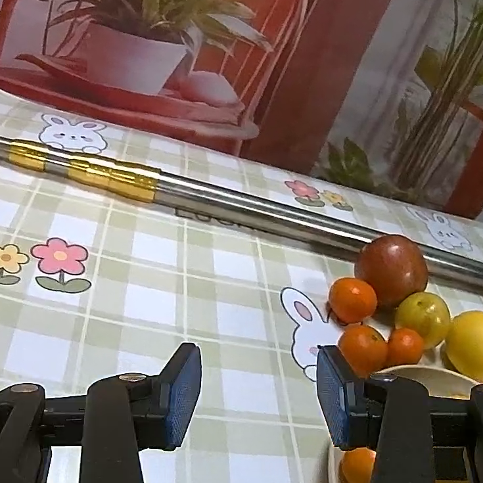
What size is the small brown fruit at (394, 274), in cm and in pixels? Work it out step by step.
Real size ≈ 5.4 cm
Edge pixels: (375, 240), (407, 296)
Size in pixels = √((407 − 375)² + (296 − 240)²) = 64 px
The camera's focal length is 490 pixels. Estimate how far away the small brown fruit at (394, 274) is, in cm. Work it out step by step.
Distance from the camera = focal length × real size / size in pixels = 490 × 5.4 / 64 = 41.3 cm
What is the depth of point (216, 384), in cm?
29.0
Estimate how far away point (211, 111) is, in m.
0.708
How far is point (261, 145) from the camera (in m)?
0.766
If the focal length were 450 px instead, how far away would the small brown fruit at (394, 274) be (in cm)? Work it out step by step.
Distance from the camera = focal length × real size / size in pixels = 450 × 5.4 / 64 = 38.0 cm
